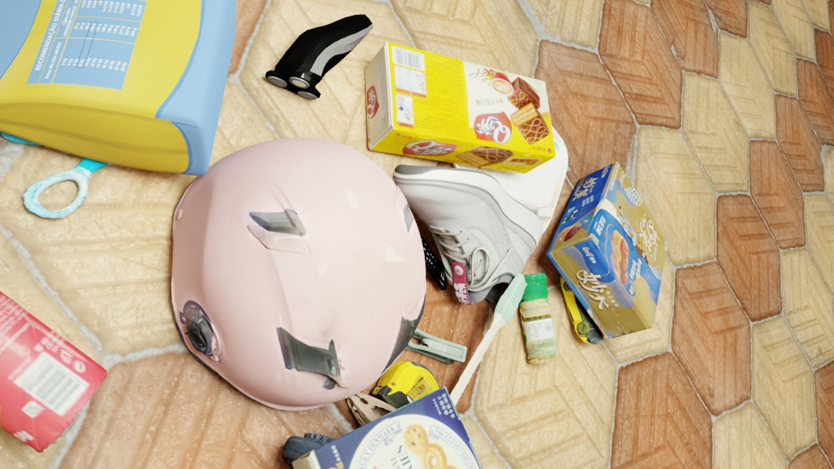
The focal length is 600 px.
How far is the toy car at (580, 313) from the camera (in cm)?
81.8
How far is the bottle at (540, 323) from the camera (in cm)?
75.5
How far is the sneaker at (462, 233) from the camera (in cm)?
66.2
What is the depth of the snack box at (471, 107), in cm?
71.7
